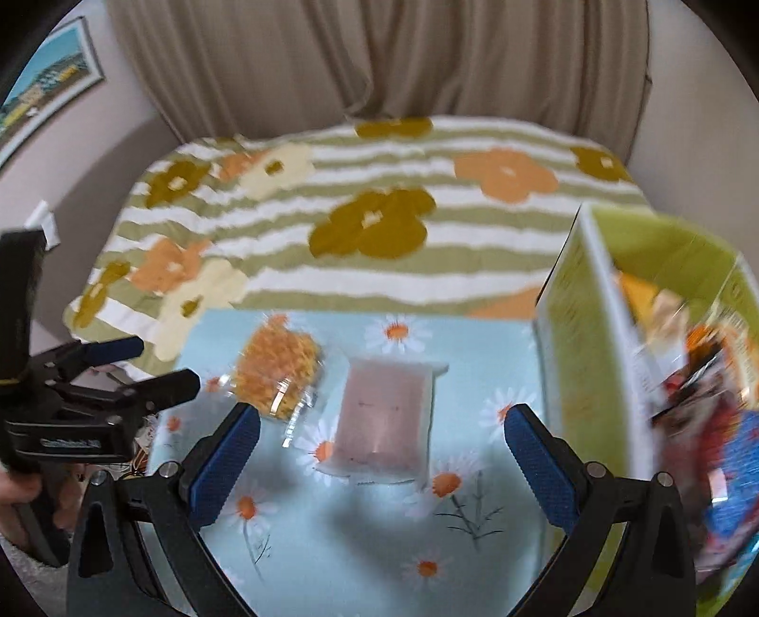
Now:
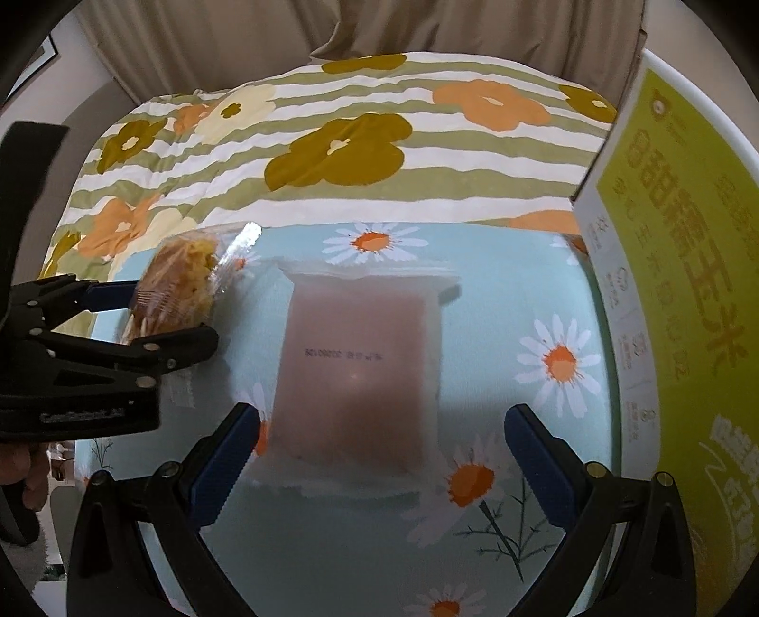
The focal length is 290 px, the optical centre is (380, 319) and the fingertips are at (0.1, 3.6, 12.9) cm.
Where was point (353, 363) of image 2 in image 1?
[383, 411]
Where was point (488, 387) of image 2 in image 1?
[460, 428]
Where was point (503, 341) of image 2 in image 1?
[473, 401]
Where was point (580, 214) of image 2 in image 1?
[538, 314]
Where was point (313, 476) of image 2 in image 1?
[359, 471]
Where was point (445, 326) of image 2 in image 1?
[437, 391]
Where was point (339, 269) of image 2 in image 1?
[376, 356]
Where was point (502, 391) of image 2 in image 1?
[468, 430]
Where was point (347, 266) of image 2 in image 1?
[381, 353]
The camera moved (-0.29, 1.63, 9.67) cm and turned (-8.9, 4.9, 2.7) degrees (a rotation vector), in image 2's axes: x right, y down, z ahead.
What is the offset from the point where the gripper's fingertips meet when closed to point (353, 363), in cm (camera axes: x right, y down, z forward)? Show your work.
Match in image 1: (383, 411)
Lens distortion: small
With the camera's turn undone = (383, 411) rotated by (8.9, -4.9, -2.7) degrees = (362, 364)
Shift in x = 362 - 353 = 9 px, too small to triangulate
Estimated depth ≈ 13.1 cm
Right of the camera = (x - centre x) × depth / focal length = (353 - 380) × 13.1 / 290 = -1.2 cm
Down from the camera = (y - centre y) × depth / focal length = (363 - 319) × 13.1 / 290 = 2.0 cm
Offset = (right, down, depth) - fingertips = (-1.2, 2.0, 13.1) - (0.1, 3.6, 12.9) = (-1.3, -1.6, 0.2) cm
Between the fingers? maybe
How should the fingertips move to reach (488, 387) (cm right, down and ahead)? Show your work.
Match in image 1: (460, 428)
Lens distortion: small
With the camera's turn undone = (460, 428) rotated by (8.9, -4.9, -2.7) degrees = (435, 374)
Shift in x = 435 - 488 = -53 px
Pixels from centre = 435 - 380 = 55 px
Depth = (focal length × move right - pixels from centre × move ahead) / shift = (290 × (-0.29) - 55 × 9.67) / (-53) = (-84.1 - 531.85) / (-53) = -615.95 / (-53) = 11.6 cm
Right of the camera ≈ 4.6 cm
Down from the camera ≈ 2.9 cm
Offset = (right, down, depth) - fingertips = (4.6, 2.9, 11.6) - (0.1, 3.6, 12.9) = (4.5, -0.7, -1.3) cm
Between the fingers? maybe
